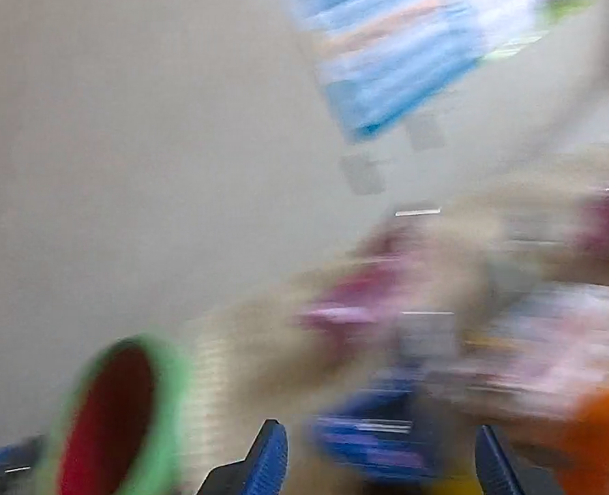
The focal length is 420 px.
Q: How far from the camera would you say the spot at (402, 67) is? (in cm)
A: 73.0 centimeters
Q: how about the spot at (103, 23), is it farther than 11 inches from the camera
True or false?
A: true
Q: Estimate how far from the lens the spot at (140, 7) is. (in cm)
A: 45.7 centimeters
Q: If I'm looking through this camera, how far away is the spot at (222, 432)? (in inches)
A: 13.0 inches
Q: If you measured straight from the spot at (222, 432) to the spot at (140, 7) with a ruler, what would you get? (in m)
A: 0.516 meters
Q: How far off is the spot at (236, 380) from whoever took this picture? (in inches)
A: 14.4 inches
